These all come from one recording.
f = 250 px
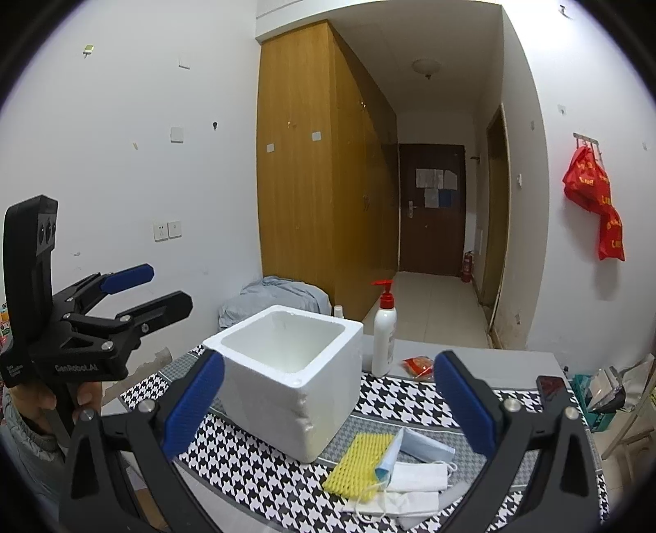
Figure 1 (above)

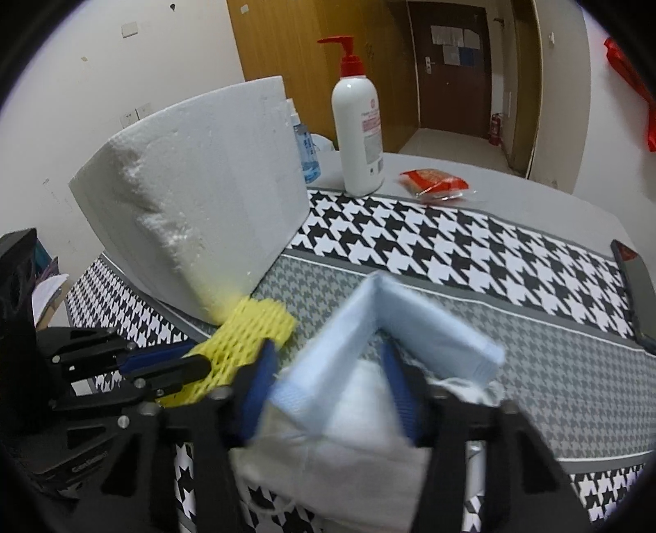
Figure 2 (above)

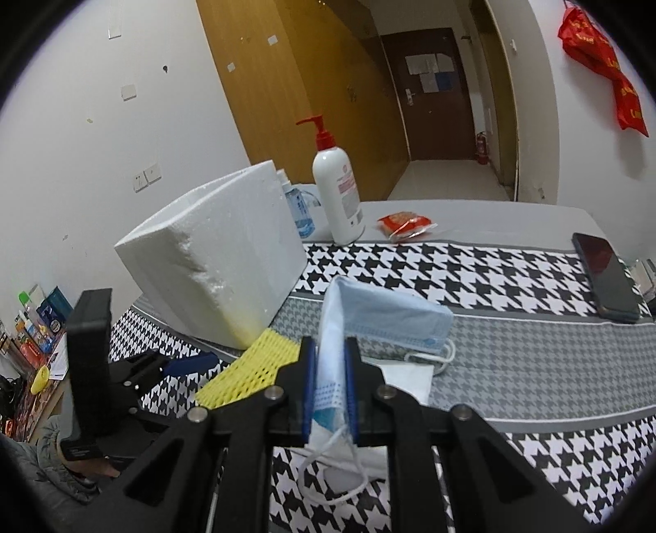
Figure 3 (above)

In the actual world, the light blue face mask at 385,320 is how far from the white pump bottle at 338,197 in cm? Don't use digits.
twenty-three centimetres
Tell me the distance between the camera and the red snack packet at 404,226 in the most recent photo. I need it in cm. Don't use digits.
thirty-four centimetres
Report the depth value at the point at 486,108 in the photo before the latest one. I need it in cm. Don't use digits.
two hundred twenty-nine centimetres
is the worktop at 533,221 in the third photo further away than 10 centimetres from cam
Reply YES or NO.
YES
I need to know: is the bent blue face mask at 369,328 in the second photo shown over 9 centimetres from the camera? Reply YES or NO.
YES
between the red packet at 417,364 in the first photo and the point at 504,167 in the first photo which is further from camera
the point at 504,167 in the first photo
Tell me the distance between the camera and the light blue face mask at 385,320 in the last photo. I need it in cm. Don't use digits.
sixteen centimetres
